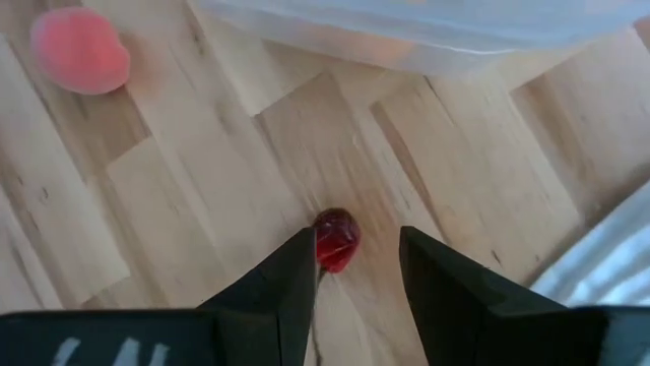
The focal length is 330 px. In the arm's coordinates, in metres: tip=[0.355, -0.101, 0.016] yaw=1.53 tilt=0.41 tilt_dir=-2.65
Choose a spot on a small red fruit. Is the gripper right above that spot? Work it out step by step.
Small red fruit: at (336, 239)
Where the gripper would land: (371, 229)
Error right in the picture ≈ -0.013 m
Error up in the picture ≈ -0.004 m
Picture right, in the arm's axes = (cos(yaw), sin(yaw)) = (cos(1.53), sin(1.53)) = (0.041, 0.999)
Picture up, in the arm's axes = (-sin(yaw), cos(yaw)) = (-0.999, 0.041)
Move = error right × picture right + error up × picture up = -0.013 × (0.041, 0.999) + (-0.004) × (-0.999, 0.041) = (0.003, -0.013) m
Goal = tip + move = (0.355, -0.101) + (0.003, -0.013) = (0.358, -0.114) m
Length of the move = √(0.003² + (-0.013)²) = 0.013 m
Lined up (within 0.02 m)? 0.013 < 0.02, so yes
